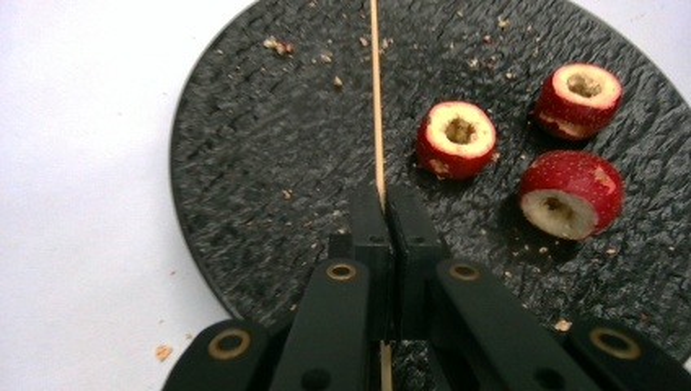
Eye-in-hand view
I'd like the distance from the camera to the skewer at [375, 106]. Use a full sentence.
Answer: The skewer at [375, 106] is at a depth of 15.2 centimetres.
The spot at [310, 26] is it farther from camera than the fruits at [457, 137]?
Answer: yes
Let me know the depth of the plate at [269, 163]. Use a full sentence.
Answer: From the lens, the plate at [269, 163] is about 13.3 centimetres away.
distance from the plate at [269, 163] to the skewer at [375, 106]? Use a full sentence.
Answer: Between the plate at [269, 163] and the skewer at [375, 106], the distance is 5.3 centimetres.
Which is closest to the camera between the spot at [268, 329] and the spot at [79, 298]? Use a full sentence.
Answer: Of the spot at [268, 329] and the spot at [79, 298], the shallower in depth is the spot at [268, 329].
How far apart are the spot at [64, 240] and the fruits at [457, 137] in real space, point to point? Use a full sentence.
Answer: The vector from the spot at [64, 240] to the fruits at [457, 137] has a length of 15.4 centimetres.
